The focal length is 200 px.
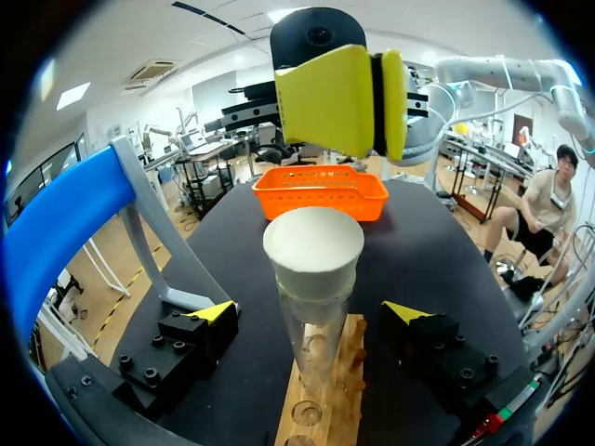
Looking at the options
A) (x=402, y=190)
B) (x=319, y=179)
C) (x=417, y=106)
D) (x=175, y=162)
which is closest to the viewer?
(x=417, y=106)

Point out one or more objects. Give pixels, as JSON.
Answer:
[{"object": "pale stopper", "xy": [313, 245]}]

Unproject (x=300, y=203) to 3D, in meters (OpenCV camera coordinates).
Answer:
(-0.013, -0.062, 0.414)

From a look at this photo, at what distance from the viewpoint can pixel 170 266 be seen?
349mm

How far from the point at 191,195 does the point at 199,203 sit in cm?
28.0

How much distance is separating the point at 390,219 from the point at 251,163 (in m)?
2.41

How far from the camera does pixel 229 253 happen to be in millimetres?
376

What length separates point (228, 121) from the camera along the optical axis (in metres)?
0.11

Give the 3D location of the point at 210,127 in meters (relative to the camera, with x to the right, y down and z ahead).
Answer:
(-2.827, -3.069, 4.691)

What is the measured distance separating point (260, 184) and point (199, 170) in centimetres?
246.1

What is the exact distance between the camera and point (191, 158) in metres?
1.57

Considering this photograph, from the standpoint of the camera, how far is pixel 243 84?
401.8 cm

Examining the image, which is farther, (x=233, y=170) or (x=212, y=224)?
(x=233, y=170)

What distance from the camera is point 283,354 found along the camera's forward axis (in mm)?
211

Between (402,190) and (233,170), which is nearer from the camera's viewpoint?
(402,190)

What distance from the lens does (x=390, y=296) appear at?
26.8cm

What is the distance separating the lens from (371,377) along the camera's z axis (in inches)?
6.89

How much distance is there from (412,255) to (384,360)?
208mm
